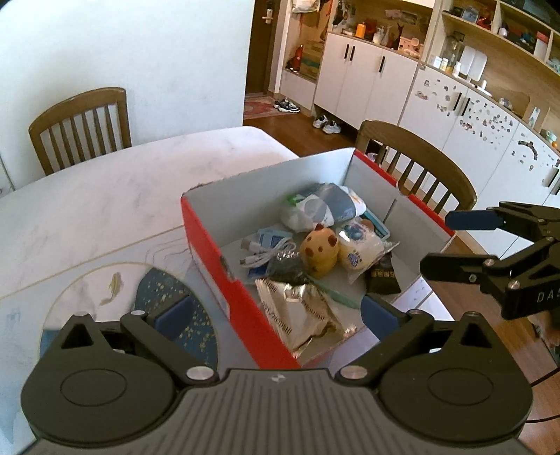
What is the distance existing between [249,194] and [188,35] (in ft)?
3.353

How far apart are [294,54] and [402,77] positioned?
1507 mm

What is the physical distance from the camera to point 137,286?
0.984 ft

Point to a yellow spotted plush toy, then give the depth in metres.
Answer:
[320,254], 0.300 metres

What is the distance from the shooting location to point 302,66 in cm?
238.9

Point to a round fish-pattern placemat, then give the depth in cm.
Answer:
[105,291], 28.5 cm

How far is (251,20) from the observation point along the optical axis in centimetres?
92.4

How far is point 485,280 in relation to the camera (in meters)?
0.106

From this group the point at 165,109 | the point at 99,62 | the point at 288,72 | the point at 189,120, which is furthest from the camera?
the point at 288,72

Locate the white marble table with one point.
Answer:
[105, 203]

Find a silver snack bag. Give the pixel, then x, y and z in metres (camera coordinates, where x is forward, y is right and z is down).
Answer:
(298, 315), at (0.249, 0.021, 0.082)

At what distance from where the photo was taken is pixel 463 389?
0.140 ft

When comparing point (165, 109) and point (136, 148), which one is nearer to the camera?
point (136, 148)

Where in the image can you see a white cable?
[261, 257]

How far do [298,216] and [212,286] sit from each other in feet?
0.443

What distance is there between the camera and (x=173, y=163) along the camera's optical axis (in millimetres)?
485

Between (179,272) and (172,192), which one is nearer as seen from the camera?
(179,272)

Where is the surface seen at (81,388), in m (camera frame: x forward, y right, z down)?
(0.042, -0.048, 0.038)

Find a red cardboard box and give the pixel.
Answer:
[214, 245]

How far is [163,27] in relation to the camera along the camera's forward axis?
0.757m

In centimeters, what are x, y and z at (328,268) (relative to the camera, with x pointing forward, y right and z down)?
(31.9, 6.3, 4.4)

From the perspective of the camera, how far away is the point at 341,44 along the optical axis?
185.9cm

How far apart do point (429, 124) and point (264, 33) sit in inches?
83.53
